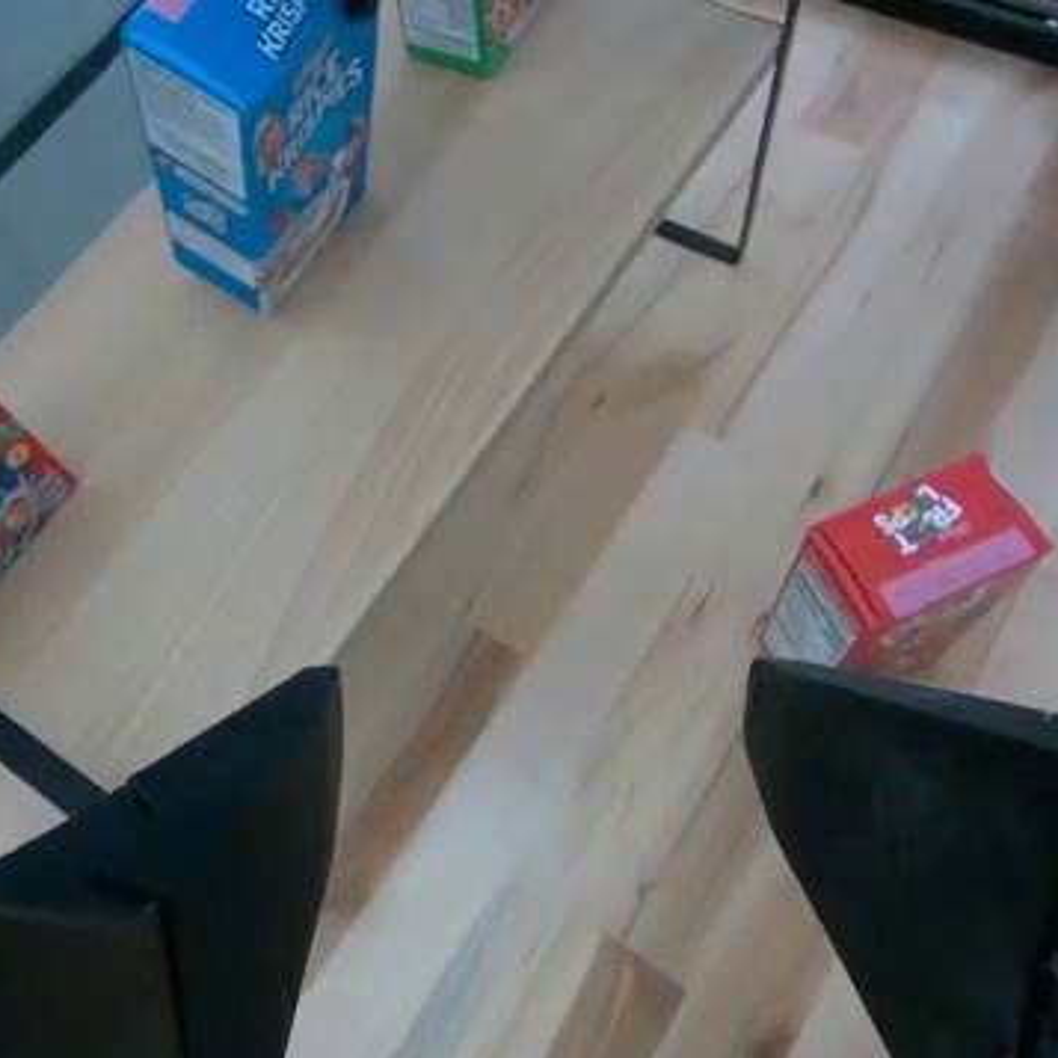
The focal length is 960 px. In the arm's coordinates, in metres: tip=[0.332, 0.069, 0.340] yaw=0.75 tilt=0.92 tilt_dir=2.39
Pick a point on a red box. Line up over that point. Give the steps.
Red box: pixel (914, 558)
Going straight down, the gripper lands at: (557, 1032)
Offset right in the picture ≈ 0.130 m
Offset up in the picture ≈ 0.131 m
Picture right, in the arm's axes = (cos(yaw), sin(yaw)) = (cos(0.75), sin(0.75)) = (0.732, 0.682)
Picture up, in the arm's axes = (-sin(yaw), cos(yaw)) = (-0.682, 0.732)
Move = offset right × picture right + offset up × picture up = 0.130 × (0.732, 0.682) + 0.131 × (-0.682, 0.732) = (0.006, 0.185) m
New position = tip + move = (0.332, 0.069) + (0.006, 0.185) = (0.338, 0.254) m
Distance to move = √(0.006² + 0.185²) = 0.185 m
Lined up before moving (within 0.02 m)? 0.185 ≥ 0.02, so no
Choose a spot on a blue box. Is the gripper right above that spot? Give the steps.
Blue box: pixel (250, 69)
Going straight down, the gripper lands at: (557, 1032)
Offset right in the picture ≈ -0.075 m
Offset up in the picture ≈ 0.223 m
Picture right, in the arm's axes = (cos(yaw), sin(yaw)) = (cos(0.75), sin(0.75)) = (0.732, 0.682)
Picture up, in the arm's axes = (-sin(yaw), cos(yaw)) = (-0.682, 0.732)
Move = offset right × picture right + offset up × picture up = -0.075 × (0.732, 0.682) + 0.223 × (-0.682, 0.732) = (-0.207, 0.112) m
New position = tip + move = (0.332, 0.069) + (-0.207, 0.112) = (0.125, 0.181) m
Distance to move = √((-0.207)² + 0.112²) = 0.235 m
Lined up (within 0.02 m)? 0.235 ≥ 0.02, so no
